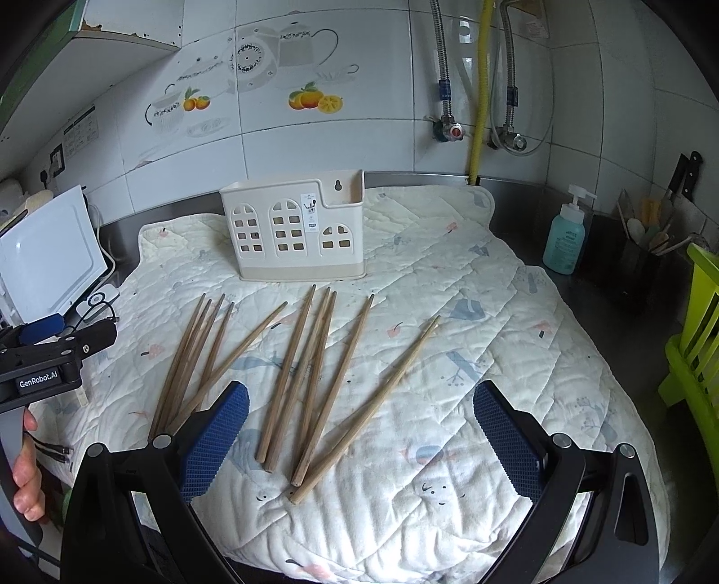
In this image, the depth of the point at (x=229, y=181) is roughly 48.1 centimetres.
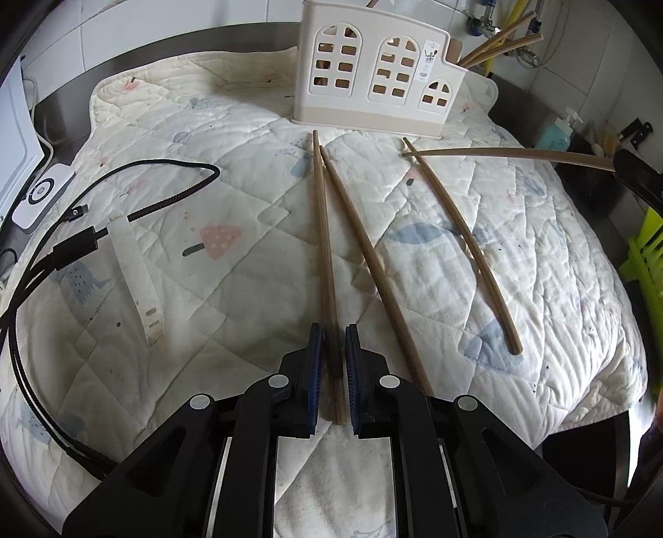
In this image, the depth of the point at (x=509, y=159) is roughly 30.4 centimetres.
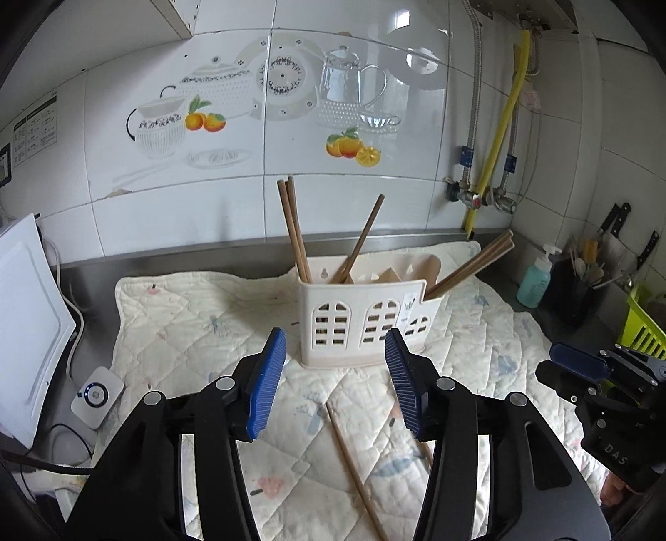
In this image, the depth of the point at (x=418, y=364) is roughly 8.7 centimetres.
